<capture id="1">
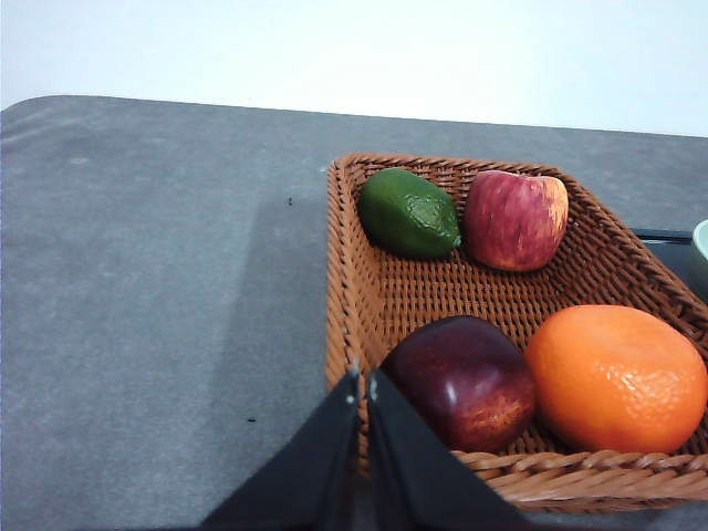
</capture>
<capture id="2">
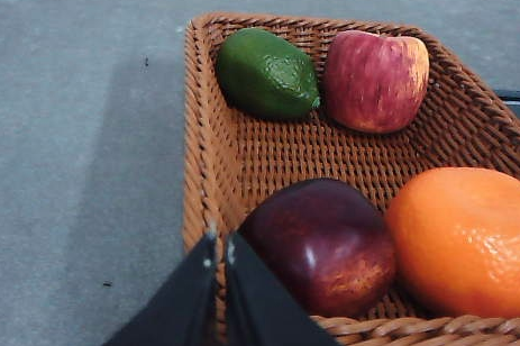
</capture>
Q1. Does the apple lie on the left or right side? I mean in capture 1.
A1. right

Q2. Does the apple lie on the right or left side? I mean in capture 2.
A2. right

